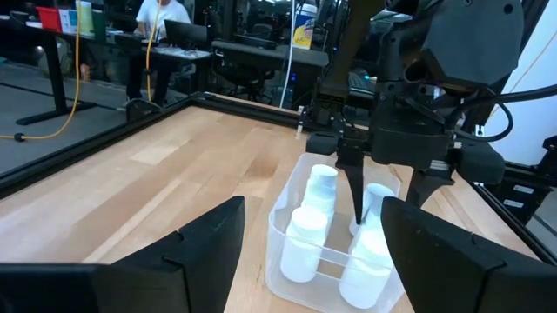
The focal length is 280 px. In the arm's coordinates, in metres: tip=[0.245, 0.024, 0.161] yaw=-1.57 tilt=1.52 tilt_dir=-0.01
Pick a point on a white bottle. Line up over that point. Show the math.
White bottle: at (366, 274)
Where the gripper would land: below the image
Offset right in the image ≈ 0.087 m
Offset up in the image ≈ 0.092 m
Image right, in the arm's axes = (cos(yaw), sin(yaw)) = (cos(-1.57), sin(-1.57)) = (0.001, -1.000)
Image up, in the arm's axes = (-sin(yaw), cos(yaw)) = (1.000, 0.001)
Move = offset right · image right + offset up · image up = 0.087 · (0.001, -1.000) + 0.092 · (1.000, 0.001) = (0.092, -0.087) m
Goal = tip + move = (0.245, 0.024) + (0.092, -0.087) = (0.337, -0.063) m
Distance to move = √(0.092² + (-0.087)²) = 0.127 m
Lined up to begin with (within 0.02 m)? 0.127 ≥ 0.02, so no
